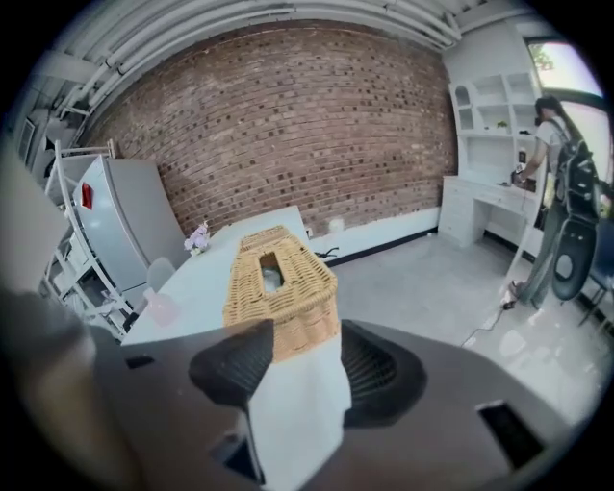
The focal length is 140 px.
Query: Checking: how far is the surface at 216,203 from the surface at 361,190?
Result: About 131.6 centimetres apart.
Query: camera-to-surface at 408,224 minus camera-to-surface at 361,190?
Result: Something like 25.4 centimetres.
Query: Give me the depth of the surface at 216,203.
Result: The camera is 111.2 centimetres from the surface at 216,203.
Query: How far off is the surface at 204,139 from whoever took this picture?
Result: Its depth is about 87.4 centimetres.
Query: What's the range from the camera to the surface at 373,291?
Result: About 115.4 centimetres.
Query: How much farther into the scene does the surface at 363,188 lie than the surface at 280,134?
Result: 30.7 centimetres farther.
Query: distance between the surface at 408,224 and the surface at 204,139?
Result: Roughly 222.7 centimetres.
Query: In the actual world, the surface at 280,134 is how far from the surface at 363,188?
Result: That's roughly 87.1 centimetres.
